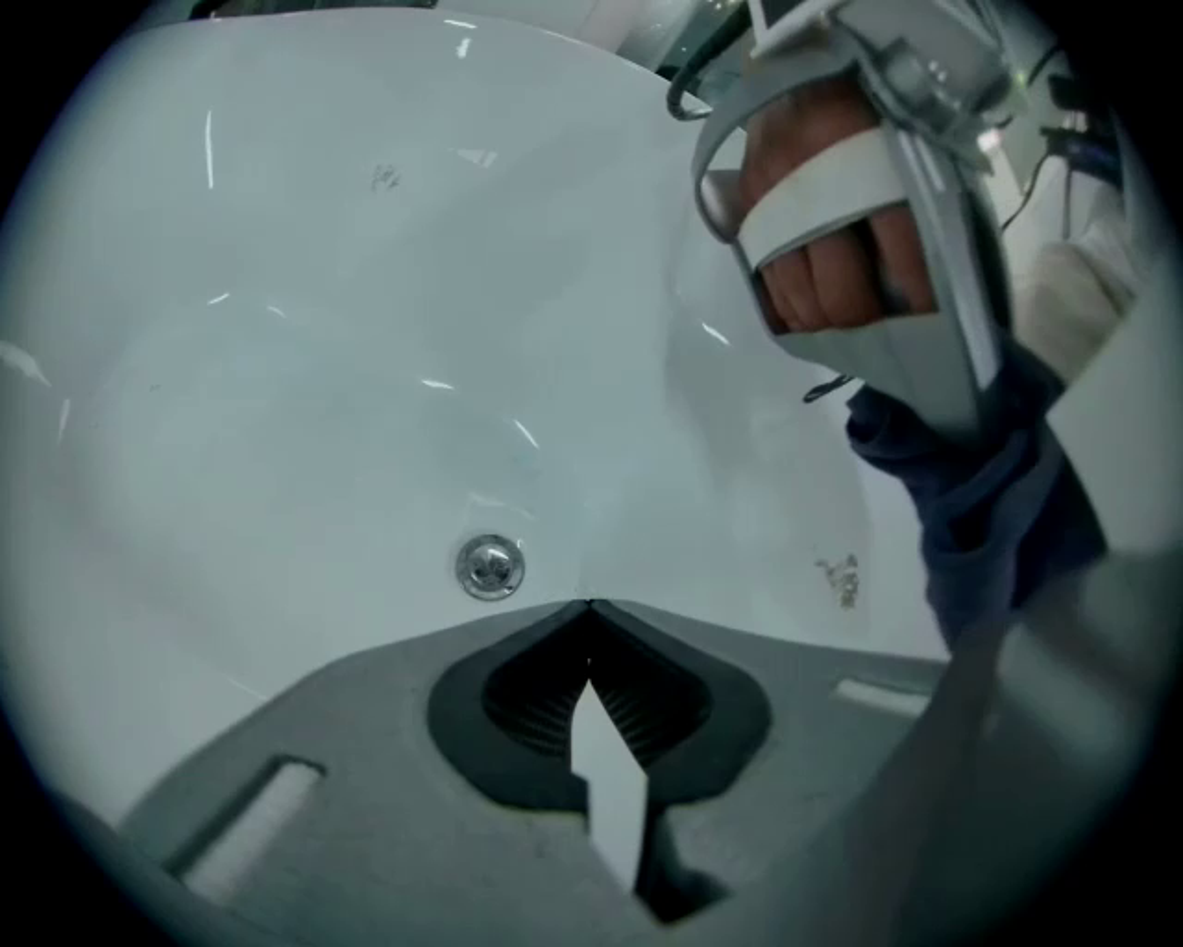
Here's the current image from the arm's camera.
the drain width, estimated: 7.3 cm
measured depth of the drain: 27.6 cm
